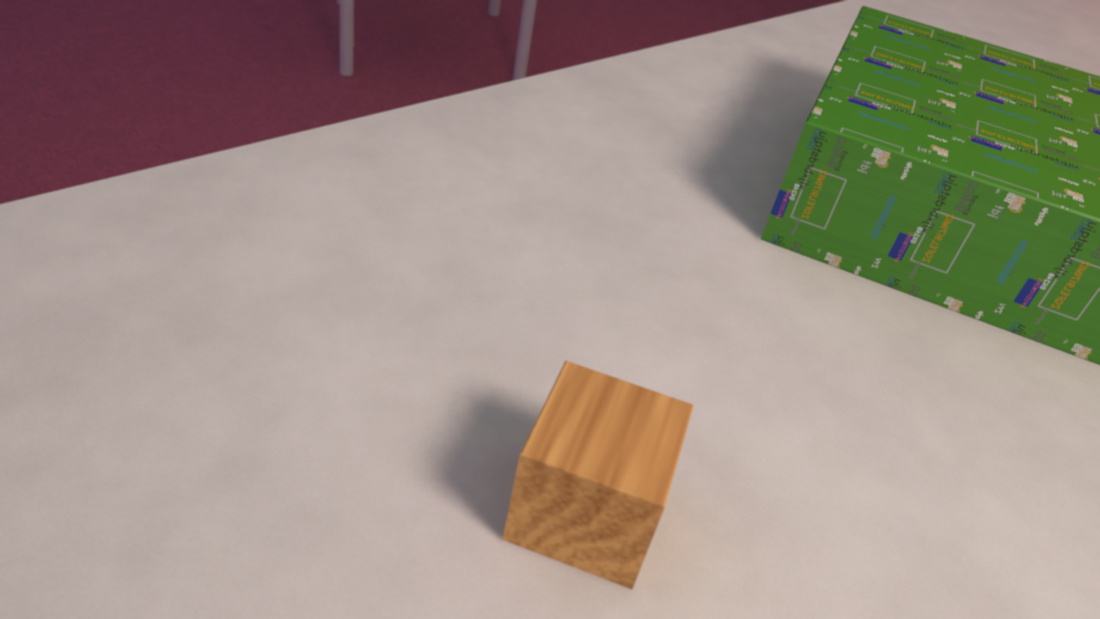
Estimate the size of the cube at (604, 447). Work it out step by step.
Actual span ~ 5.3 cm
Endpoints: (561, 561), (630, 382)
Span in pixels = sqrt((630 - 561)**2 + (561 - 382)**2) = 192 px
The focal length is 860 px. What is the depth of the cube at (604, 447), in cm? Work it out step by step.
Distance = focal length * actual span / span in pixels = 860 * 5.3 / 192 = 23.7 cm
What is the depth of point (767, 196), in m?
0.416
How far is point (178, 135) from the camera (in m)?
1.572
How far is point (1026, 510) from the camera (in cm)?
28.5
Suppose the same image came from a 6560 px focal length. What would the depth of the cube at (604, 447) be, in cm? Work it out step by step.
Distance = focal length * actual span / span in pixels = 6560 * 5.3 / 192 = 181.1 cm
